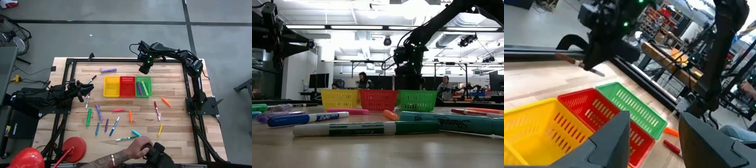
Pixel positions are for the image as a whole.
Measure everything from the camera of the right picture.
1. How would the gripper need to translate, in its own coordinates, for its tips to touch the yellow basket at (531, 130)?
left: 153 mm / down: 100 mm / forward: 155 mm
